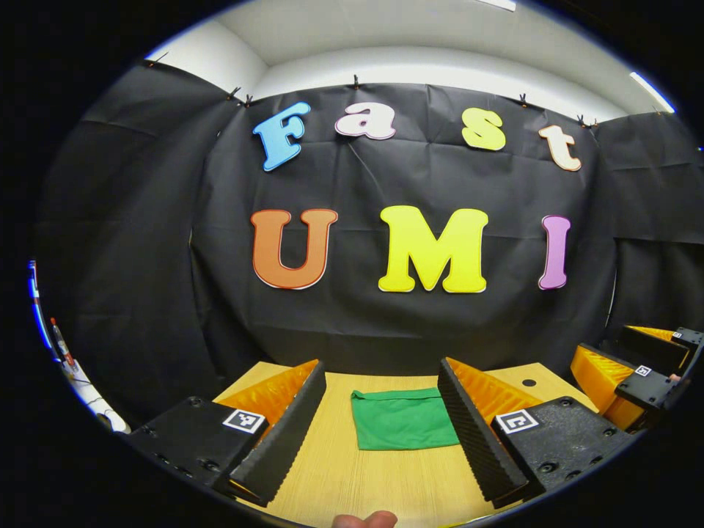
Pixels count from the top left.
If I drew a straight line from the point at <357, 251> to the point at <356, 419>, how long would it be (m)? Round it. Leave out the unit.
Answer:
0.55
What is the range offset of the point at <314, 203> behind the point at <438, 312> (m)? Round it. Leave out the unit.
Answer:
0.10
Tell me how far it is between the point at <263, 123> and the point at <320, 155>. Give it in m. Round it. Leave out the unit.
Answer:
0.37
